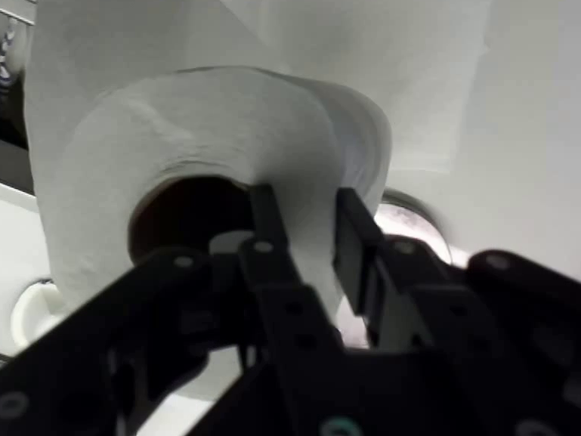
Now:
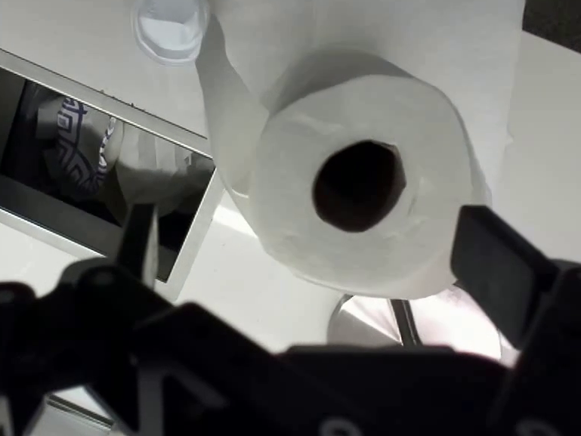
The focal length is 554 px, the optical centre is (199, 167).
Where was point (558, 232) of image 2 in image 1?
[518, 148]
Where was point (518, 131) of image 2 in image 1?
[491, 36]
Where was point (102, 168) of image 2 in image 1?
[4, 80]
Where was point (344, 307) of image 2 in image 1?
hidden
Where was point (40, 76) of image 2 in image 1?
out of view
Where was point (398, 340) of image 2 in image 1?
hidden
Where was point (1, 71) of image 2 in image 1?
out of view
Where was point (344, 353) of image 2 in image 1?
on the gripper
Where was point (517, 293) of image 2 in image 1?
on the gripper
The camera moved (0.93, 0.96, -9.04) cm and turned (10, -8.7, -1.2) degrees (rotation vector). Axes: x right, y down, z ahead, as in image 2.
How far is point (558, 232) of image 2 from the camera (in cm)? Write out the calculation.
Same point in image 1: (518, 148)
Lens distortion: small
Without the rotation = (518, 148) rotated by (-10, 8.7, 1.2) degrees = (646, 257)
Parallax in x = 646 − 558 = 88 px
Pixels from centre = 646 − 199 = 447 px
Depth = (focal length × move right − pixels from centre × move ahead) ÷ parallax = (554 × 0.93 − 447 × (-9.04)) ÷ 88 = (515.22 − (-4040.88)) ÷ 88 = 4556.1 ÷ 88 = 51.8 cm
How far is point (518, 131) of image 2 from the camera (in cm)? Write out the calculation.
Same point in image 1: (491, 36)
Lens distortion: small
Without the rotation = (491, 36) rotated by (-10, 8.7, 1.2) degrees = (601, 135)
Parallax in x = 601 − 518 = 83 px
Pixels from centre = 601 − 199 = 402 px
Depth = (focal length × move right − pixels from centre × move ahead) ÷ parallax = (554 × 0.93 − 402 × (-9.04)) ÷ 83 = (515.22 − (-3634.08)) ÷ 83 = 4149.3 ÷ 83 = 50.0 cm
